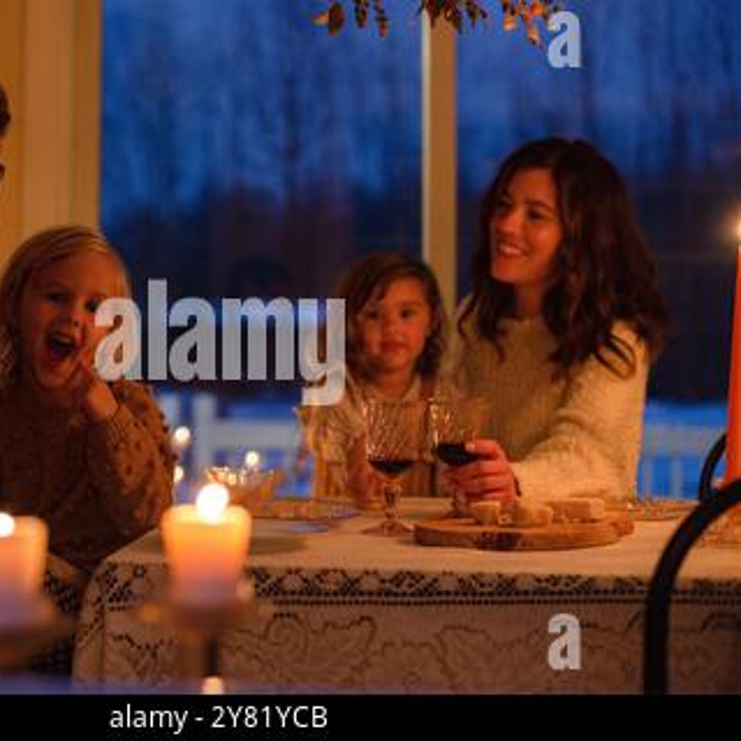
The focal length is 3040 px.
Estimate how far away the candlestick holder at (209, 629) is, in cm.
185.3
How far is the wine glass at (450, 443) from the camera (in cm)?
321.5
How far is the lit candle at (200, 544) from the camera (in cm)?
195.3
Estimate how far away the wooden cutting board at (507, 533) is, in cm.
306.8
